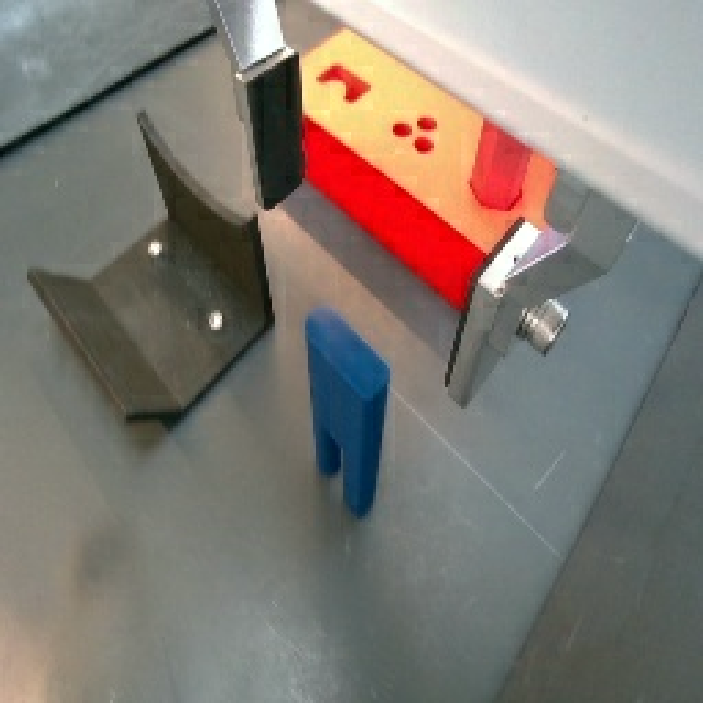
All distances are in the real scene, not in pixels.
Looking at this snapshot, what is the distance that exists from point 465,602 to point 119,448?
0.695ft

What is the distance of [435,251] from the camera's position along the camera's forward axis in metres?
0.294

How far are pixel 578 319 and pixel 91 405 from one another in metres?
0.333

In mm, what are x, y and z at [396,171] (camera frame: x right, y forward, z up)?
(37, 295, 93)

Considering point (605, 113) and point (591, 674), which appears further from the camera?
point (591, 674)

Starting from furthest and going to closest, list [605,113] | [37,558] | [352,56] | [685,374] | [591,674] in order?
[352,56] > [685,374] > [37,558] > [591,674] > [605,113]

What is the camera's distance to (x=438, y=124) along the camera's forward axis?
319 millimetres

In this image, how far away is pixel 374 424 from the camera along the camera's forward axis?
17.8 centimetres

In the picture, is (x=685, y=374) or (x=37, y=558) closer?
(x=37, y=558)

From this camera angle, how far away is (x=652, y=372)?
283 mm

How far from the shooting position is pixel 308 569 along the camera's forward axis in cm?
23.0

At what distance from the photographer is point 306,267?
325mm

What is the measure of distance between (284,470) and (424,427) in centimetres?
8.8

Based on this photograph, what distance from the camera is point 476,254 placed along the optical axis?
268mm

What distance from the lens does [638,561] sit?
7.90 inches

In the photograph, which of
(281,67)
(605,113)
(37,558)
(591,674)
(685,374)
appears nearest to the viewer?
(605,113)

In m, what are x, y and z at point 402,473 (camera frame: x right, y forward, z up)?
(0.035, 0.253, -0.054)

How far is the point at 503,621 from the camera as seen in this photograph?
0.218 m

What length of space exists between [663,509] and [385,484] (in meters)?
0.140

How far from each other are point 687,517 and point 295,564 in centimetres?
19.3

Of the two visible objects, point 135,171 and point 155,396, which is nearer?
point 155,396

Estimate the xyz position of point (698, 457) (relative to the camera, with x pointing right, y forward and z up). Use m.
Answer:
(0.182, 0.217, -0.041)

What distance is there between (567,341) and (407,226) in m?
0.125
